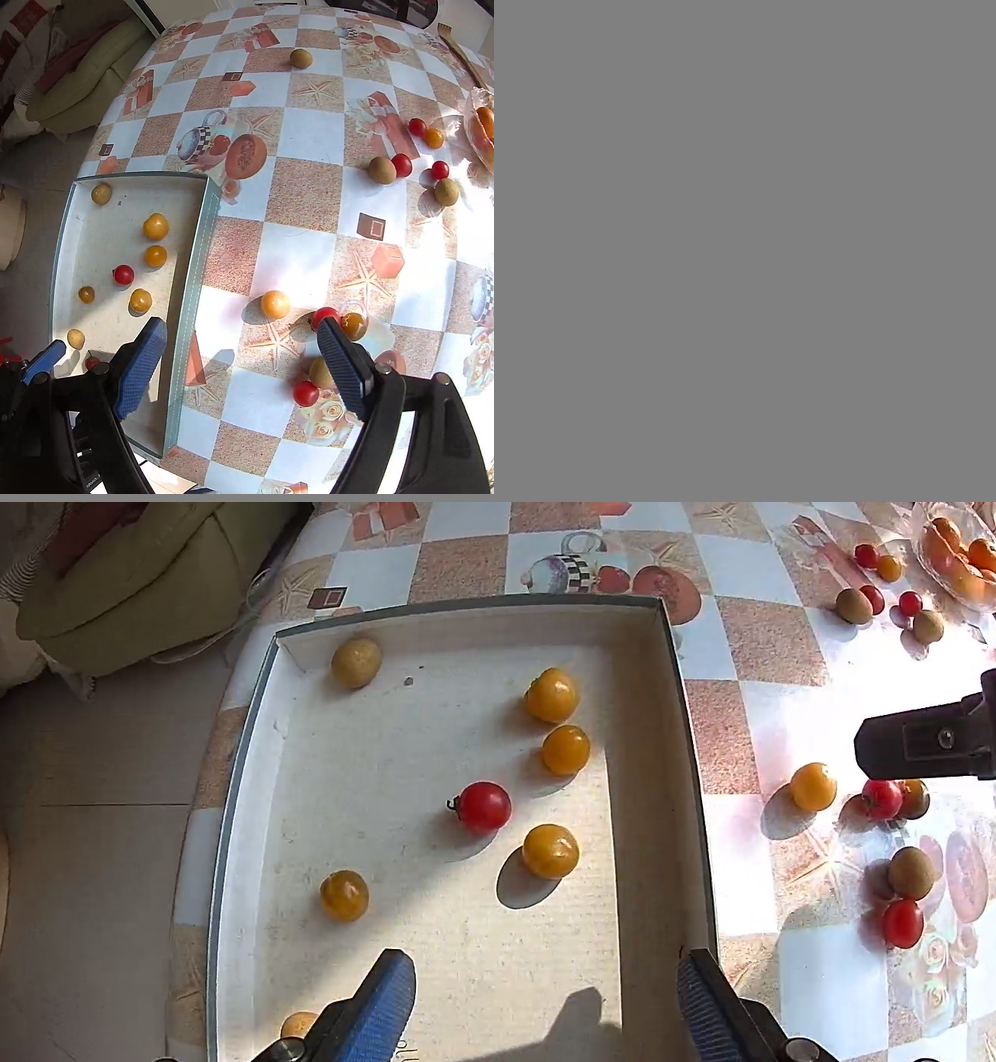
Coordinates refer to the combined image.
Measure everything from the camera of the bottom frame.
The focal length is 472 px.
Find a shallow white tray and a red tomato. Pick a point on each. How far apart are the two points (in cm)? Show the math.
Shallow white tray: at (684, 770), depth ~ 19.4 cm
Red tomato: at (483, 806), depth ~ 20.0 cm
Offset across the image ~ 8.6 cm
Depth offset = 20.0 - 19.4 = 0.6 cm
Distance = sqrt(offset across the image**2 + depth offset**2) = sqrt(8.6**2 + 0.6**2) = 8.6 cm
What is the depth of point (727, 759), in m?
0.220
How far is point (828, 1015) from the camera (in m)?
0.181
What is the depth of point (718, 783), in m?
0.217
